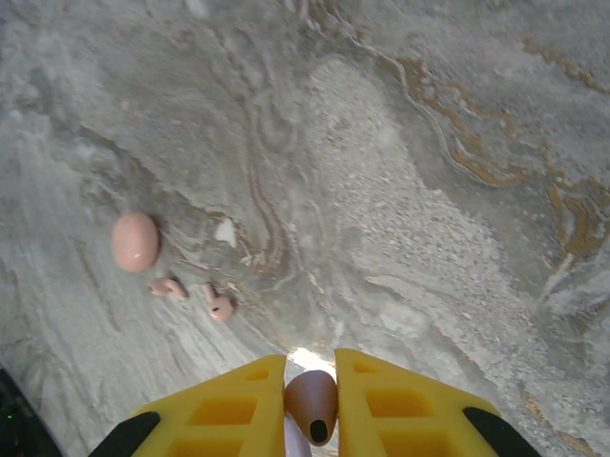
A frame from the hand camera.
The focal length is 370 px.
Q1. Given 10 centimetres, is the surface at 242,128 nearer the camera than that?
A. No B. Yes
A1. A.

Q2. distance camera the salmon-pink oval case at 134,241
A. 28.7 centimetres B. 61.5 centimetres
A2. A.

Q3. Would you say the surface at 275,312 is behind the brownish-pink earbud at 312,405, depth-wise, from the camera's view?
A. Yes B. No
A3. A.

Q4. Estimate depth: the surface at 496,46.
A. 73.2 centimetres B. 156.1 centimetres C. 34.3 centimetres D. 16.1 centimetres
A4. D.

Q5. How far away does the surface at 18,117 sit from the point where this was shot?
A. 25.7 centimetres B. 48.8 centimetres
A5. B.

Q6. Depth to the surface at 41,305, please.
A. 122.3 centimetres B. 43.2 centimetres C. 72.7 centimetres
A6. B.

